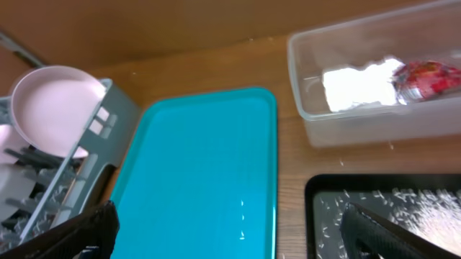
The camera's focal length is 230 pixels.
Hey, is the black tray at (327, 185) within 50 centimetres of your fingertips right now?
yes
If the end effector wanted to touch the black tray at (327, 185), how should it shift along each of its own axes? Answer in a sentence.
Move the gripper 13.9 centimetres to the right, 14.0 centimetres down and 19.6 centimetres forward.
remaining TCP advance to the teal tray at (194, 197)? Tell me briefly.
23.9 centimetres forward.
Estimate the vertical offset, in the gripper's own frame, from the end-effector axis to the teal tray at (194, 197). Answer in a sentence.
The TCP, moving up or down in gripper coordinates to center on the teal tray at (194, 197), needs to go 19.9 centimetres down.
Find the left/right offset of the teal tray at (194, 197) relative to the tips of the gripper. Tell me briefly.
Estimate: 5.8 centimetres to the left.
